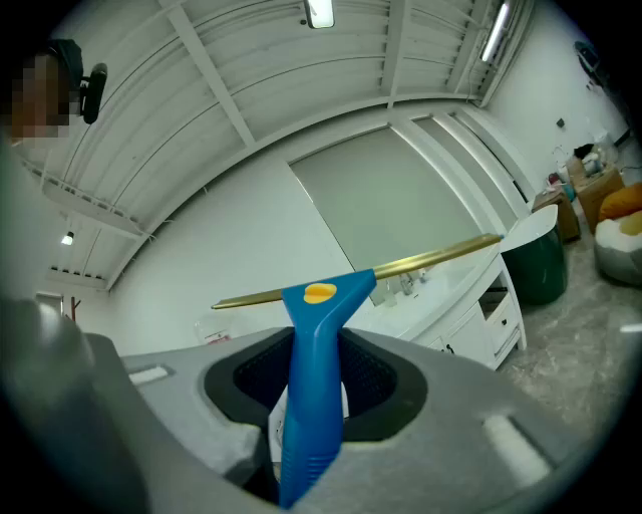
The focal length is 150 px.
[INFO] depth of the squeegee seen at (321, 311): 0.1 m
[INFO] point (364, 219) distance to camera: 1.3 m
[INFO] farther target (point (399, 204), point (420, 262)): point (399, 204)
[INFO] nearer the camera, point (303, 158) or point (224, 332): point (224, 332)
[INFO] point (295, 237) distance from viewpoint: 1.2 m
